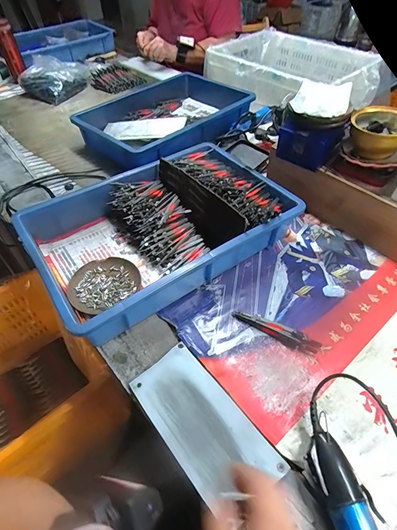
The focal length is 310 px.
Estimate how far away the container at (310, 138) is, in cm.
57.5
